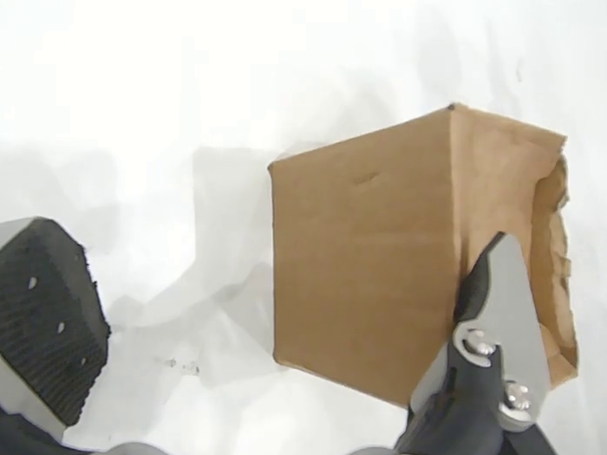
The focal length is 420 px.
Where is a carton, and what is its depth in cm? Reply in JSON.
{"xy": [359, 256], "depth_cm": 12.6}
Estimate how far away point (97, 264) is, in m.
0.13
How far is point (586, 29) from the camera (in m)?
0.40
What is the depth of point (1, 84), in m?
0.12
